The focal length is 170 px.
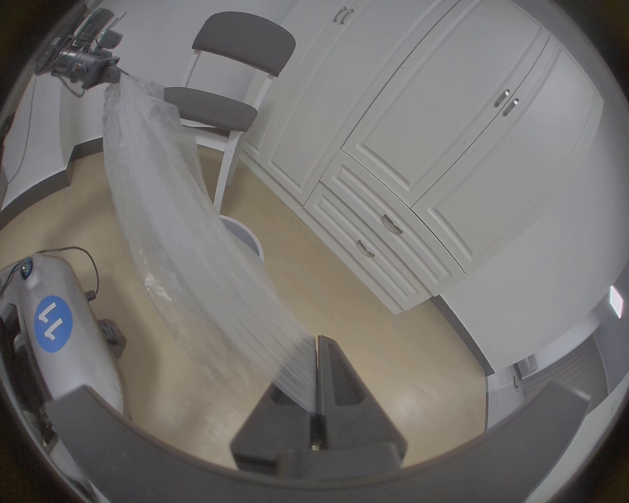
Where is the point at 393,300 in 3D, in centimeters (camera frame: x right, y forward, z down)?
(42.0, 83.8, 26.0)

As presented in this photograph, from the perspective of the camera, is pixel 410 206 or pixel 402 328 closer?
pixel 410 206

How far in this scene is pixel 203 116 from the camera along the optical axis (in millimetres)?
290

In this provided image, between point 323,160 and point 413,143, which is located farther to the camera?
point 323,160

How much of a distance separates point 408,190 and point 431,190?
93 millimetres

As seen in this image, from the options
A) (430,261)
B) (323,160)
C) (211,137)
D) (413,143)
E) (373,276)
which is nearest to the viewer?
(211,137)

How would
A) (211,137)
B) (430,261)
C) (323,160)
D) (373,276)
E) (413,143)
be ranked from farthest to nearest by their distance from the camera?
1. (373,276)
2. (323,160)
3. (430,261)
4. (413,143)
5. (211,137)

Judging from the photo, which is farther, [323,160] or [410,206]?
[323,160]

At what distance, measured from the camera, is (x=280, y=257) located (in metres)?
0.73

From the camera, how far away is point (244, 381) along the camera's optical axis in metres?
0.38

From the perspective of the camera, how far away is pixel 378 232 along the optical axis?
740 mm

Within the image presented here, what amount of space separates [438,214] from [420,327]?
0.77 metres

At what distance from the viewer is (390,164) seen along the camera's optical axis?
1.998 feet

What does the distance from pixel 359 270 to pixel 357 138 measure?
64.2cm

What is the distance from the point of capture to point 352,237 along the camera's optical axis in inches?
32.86

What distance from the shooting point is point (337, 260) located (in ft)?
3.03

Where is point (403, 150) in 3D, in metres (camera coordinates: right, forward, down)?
(0.345, 0.561, -0.396)

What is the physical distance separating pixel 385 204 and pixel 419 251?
9.95 inches

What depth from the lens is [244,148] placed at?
984 millimetres

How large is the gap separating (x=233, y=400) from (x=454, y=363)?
4.815 feet

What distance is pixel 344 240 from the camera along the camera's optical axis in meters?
0.87

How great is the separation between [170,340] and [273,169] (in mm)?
946

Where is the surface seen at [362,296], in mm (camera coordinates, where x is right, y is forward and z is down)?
(245, 846, 232)
